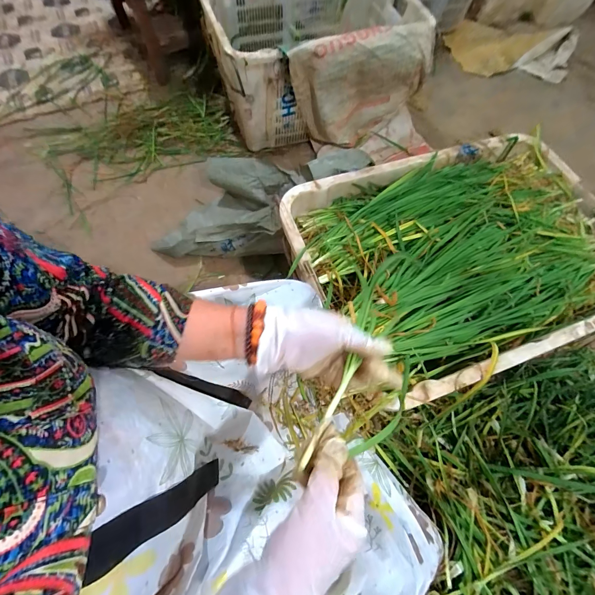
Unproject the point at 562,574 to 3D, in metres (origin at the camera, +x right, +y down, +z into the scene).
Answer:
(0.461, 0.484, 0.551)

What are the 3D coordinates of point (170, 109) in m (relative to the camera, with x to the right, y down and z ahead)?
(-0.541, -0.800, 1.349)

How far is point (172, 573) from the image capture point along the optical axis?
294 mm

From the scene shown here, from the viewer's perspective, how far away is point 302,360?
0.306 m

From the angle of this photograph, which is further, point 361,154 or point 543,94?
point 543,94

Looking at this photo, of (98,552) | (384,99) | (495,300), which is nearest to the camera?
(98,552)

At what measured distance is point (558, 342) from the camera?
55.0 cm

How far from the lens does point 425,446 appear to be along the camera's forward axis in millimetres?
725

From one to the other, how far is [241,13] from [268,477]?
5.657 feet

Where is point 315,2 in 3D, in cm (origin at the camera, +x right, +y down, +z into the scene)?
(7.9, -126.1, 134.9)

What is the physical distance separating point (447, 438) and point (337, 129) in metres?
1.097

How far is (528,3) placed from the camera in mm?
1921

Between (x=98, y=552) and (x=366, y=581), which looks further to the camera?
(x=366, y=581)

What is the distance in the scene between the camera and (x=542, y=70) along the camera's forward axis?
1649 mm

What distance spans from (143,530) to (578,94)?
2.305 meters

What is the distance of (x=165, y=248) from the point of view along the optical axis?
3.220 feet

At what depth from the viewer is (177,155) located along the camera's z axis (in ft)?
4.059

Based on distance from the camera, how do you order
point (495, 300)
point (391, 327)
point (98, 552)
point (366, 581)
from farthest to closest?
point (495, 300) → point (391, 327) → point (366, 581) → point (98, 552)

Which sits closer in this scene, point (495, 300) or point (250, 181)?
point (495, 300)

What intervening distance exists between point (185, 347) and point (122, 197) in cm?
107.3

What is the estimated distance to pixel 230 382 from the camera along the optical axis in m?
0.449

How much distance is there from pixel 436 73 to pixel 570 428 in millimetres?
1740

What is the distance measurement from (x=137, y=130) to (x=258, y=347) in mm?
1359
